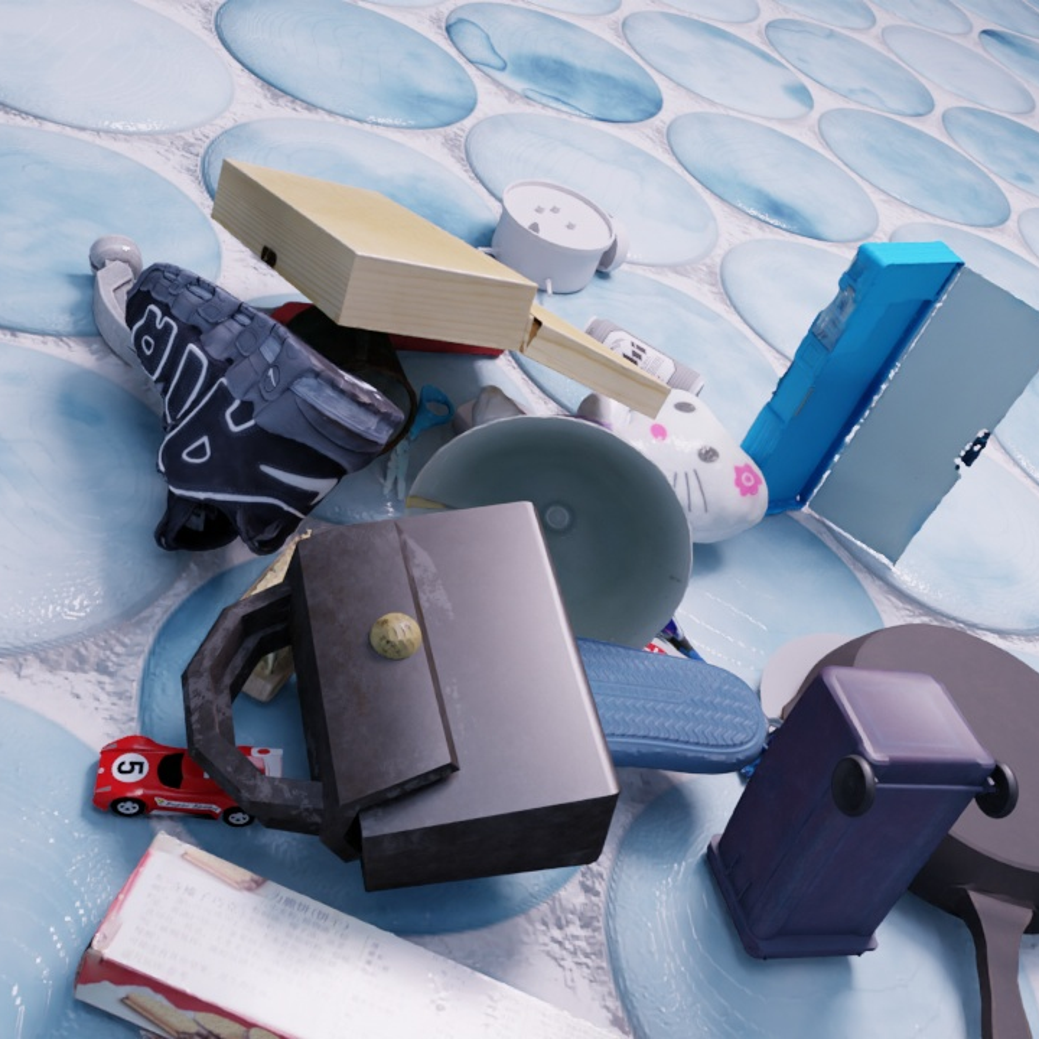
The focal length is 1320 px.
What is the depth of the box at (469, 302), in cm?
90.1
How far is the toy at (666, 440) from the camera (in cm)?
94.0
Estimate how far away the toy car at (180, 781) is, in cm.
67.5
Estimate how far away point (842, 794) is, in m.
0.669
